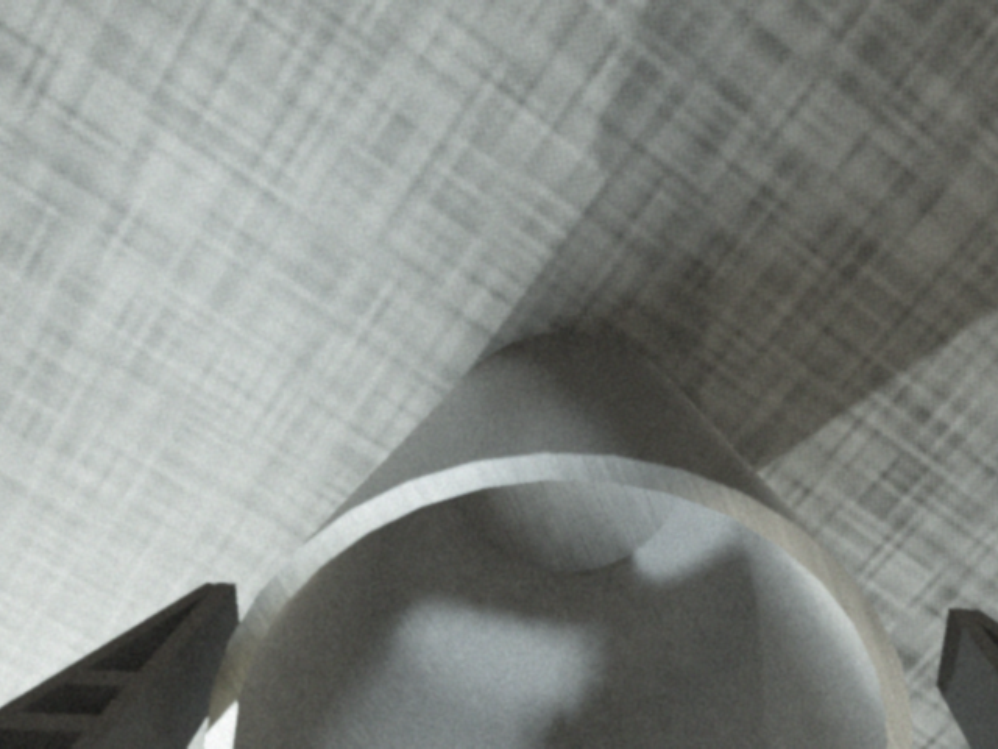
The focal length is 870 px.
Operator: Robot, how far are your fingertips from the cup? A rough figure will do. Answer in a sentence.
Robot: The gap from the gripper tips to the cup is around 7 centimeters.
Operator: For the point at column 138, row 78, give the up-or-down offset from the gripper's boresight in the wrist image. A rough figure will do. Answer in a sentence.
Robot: In the gripper's frame, the point at column 138, row 78 sits relative to its pointing line, up or down, at 7 centimeters up.
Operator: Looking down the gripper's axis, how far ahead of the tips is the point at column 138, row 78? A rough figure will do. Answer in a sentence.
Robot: Along where the gripper points, the separation between its tips and the point at column 138, row 78 is 7 centimeters.
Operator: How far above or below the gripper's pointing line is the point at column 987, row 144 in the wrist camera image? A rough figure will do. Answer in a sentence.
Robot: In the end effector frame, the vertical misalignment between the approach axis and the point at column 987, row 144 is 6 centimeters up.
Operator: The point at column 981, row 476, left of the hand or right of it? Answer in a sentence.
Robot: Aligning the TCP with the point at column 981, row 476 requires a shift to the right.
